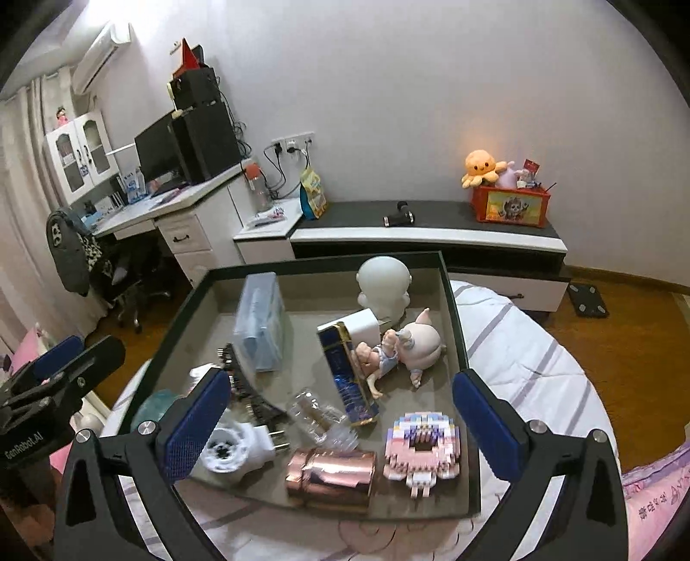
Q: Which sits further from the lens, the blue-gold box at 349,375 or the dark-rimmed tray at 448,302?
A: the dark-rimmed tray
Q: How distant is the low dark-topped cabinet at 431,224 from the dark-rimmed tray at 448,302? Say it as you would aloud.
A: eighty-five centimetres
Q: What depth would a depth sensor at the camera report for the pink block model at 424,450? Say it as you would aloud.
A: fifteen centimetres
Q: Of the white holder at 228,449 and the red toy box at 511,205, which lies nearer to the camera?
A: the white holder
